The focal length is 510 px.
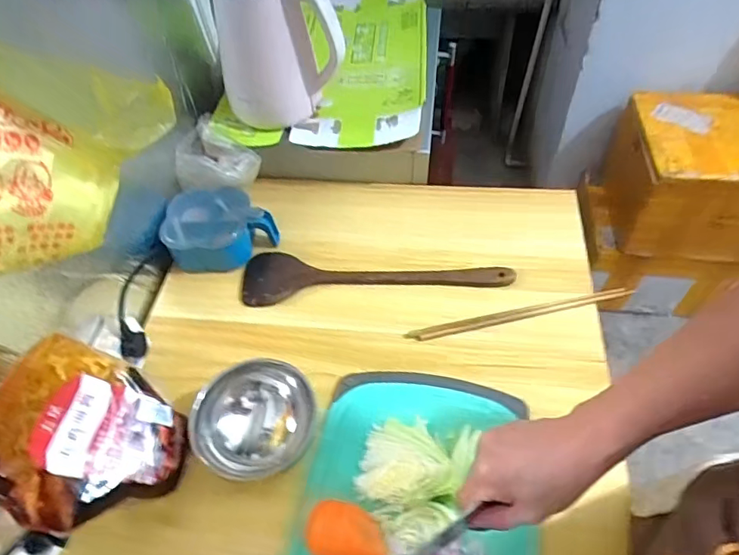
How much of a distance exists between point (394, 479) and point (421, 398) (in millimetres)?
111

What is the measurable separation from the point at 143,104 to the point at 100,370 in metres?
0.262

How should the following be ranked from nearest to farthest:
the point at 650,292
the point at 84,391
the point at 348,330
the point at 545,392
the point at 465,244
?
1. the point at 84,391
2. the point at 545,392
3. the point at 348,330
4. the point at 465,244
5. the point at 650,292

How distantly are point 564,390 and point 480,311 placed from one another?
0.142 m

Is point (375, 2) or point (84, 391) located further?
point (375, 2)

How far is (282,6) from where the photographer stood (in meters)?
0.686

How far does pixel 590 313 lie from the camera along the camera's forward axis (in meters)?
0.671

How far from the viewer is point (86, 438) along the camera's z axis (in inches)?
19.31

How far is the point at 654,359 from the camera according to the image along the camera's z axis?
38.9cm

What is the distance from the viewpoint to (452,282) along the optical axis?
71.6 cm

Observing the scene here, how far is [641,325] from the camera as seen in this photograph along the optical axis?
4.893 feet

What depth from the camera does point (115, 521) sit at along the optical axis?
543 mm

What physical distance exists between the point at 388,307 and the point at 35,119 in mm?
439

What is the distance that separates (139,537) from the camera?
0.532 metres

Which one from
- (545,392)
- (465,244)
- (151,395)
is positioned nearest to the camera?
(151,395)

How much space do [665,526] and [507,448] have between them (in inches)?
6.92

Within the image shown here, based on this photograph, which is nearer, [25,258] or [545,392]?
[25,258]

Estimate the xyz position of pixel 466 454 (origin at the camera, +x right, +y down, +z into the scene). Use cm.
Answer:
(10.4, 19.0, 55.1)

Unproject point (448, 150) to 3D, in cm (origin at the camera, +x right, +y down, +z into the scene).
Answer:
(19.4, -31.1, 125.9)

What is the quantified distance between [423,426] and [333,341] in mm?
164

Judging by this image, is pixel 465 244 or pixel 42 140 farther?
pixel 465 244

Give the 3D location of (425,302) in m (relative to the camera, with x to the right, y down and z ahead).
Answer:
(0.076, 0.034, 0.696)

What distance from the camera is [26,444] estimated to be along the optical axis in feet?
1.485
